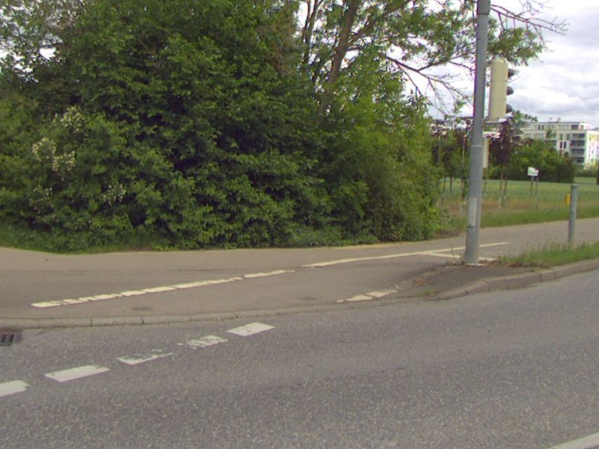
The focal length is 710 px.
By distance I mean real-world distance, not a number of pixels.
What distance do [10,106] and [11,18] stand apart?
1726mm

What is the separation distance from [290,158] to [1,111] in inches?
238

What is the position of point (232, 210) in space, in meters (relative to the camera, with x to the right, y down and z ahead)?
(-1.38, -0.25, 14.40)

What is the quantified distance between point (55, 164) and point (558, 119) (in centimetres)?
3416

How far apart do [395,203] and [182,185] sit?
6216 mm

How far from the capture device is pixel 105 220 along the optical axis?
12903 mm

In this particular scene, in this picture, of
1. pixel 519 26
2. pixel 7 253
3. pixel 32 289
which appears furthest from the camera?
pixel 519 26

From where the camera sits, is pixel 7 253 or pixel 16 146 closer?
pixel 7 253

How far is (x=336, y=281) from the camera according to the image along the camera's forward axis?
953cm

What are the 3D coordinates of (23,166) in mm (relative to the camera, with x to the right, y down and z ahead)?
(-4998, -1006, 12255)

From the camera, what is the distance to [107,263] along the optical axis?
10.5m

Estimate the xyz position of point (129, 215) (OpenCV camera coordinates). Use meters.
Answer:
(-3.24, -0.16, 13.24)

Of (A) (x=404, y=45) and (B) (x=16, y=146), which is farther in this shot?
(A) (x=404, y=45)

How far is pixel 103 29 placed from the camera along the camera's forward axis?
12.7 m

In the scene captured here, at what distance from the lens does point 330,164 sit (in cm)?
1661

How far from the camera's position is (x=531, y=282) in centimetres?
1050

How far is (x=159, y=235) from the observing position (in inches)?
534

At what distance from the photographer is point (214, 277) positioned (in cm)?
956

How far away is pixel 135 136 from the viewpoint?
511 inches

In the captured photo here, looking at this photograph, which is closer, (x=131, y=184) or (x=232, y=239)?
(x=131, y=184)

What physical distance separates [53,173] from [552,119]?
33.8 metres

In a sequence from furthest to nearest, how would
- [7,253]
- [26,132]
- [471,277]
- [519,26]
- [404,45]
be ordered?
[404,45] > [519,26] > [26,132] > [7,253] > [471,277]

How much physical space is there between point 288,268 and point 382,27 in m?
12.5
